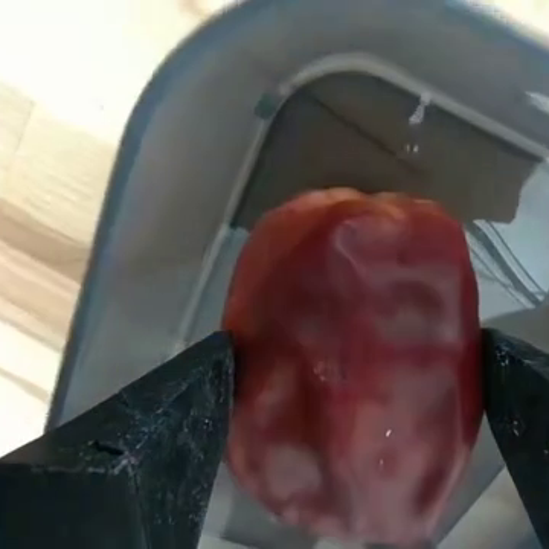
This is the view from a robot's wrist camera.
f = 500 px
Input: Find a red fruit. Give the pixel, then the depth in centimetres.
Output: (x=354, y=366), 9.4 cm
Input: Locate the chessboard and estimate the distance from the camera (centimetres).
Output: can't see any chessboard
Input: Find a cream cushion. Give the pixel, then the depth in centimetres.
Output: can't see any cream cushion
